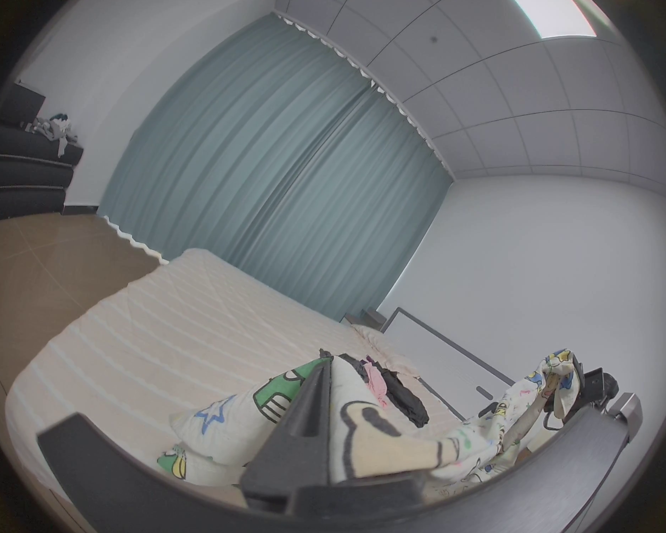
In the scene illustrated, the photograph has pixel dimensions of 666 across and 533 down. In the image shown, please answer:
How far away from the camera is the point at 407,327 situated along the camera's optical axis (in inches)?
71.17

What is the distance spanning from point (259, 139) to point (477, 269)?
2.395m

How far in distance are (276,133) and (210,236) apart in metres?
1.129

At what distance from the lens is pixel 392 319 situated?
202.7 cm

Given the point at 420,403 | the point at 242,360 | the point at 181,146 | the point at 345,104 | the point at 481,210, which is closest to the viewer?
the point at 242,360

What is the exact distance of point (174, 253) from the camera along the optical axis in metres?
1.368

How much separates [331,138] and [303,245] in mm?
1131

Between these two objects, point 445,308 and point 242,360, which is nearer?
point 242,360

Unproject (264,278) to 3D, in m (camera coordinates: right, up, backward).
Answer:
(-0.663, -0.114, -1.723)

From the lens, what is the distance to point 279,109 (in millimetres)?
1375

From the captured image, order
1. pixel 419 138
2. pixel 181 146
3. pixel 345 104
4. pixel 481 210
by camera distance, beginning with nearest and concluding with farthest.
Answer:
pixel 181 146 < pixel 345 104 < pixel 481 210 < pixel 419 138

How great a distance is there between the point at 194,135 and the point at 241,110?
19.42 inches

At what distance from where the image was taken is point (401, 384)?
0.882m

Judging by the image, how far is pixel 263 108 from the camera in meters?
1.324

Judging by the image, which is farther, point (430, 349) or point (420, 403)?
point (430, 349)

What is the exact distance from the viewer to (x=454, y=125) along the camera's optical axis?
1.541 metres

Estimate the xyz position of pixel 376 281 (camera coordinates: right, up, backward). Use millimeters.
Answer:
(533, -179, -2229)

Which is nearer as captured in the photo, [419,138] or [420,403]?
[420,403]

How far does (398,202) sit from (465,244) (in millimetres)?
907

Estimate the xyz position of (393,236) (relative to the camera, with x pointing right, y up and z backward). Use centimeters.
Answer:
(73.5, 36.1, -215.5)

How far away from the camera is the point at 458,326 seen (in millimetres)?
1401

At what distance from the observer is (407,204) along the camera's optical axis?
211.6cm

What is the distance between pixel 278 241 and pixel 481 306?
1.946 meters
